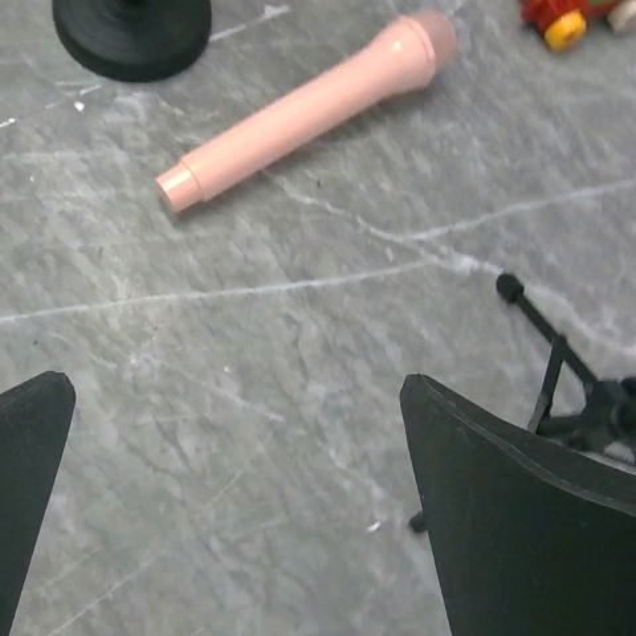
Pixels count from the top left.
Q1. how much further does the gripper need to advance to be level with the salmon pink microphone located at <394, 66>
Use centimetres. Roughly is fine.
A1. About 29 cm

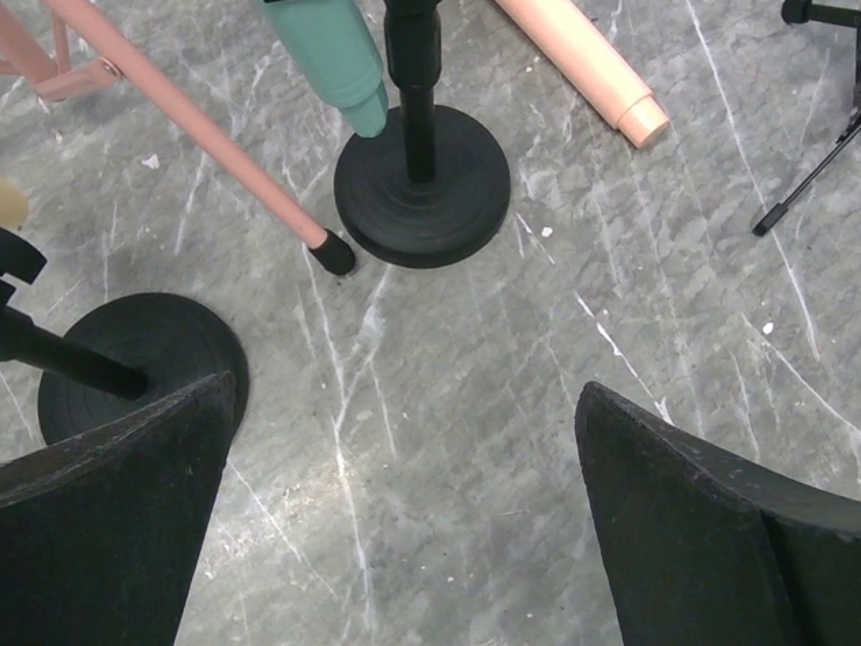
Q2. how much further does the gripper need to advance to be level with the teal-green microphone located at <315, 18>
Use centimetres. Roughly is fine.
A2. About 13 cm

